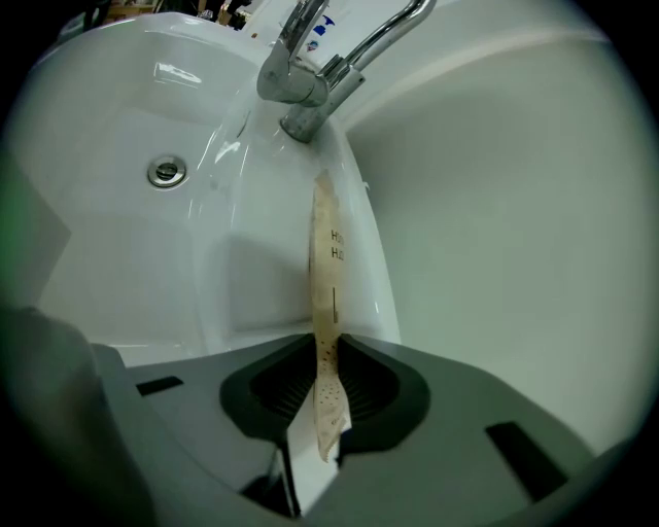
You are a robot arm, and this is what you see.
Operator: Between point (389, 212) and point (365, 280), which is at greater depth?
Robot: point (389, 212)
Operator: Between point (215, 325) and point (462, 229), which is at greater depth?
Robot: point (462, 229)
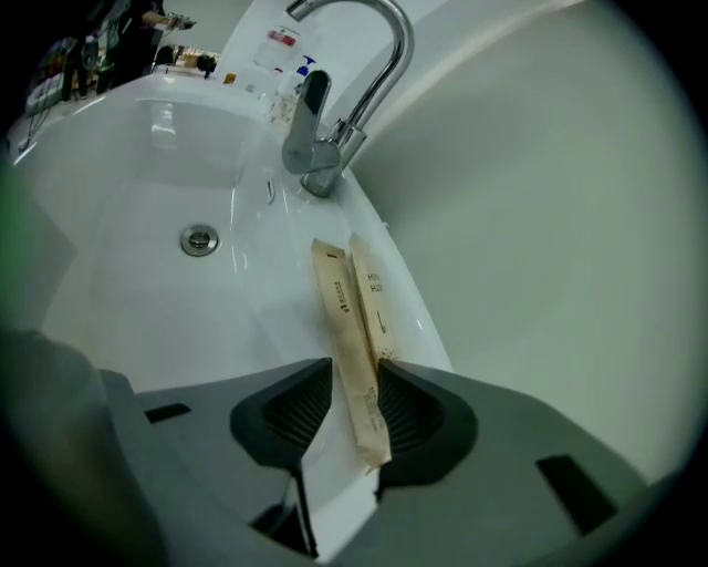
Operator: Between point (313, 237) and point (402, 178), which is at greater depth?
Robot: point (402, 178)
Operator: Between point (268, 245) and point (320, 369), which is at greater depth?
Robot: point (268, 245)
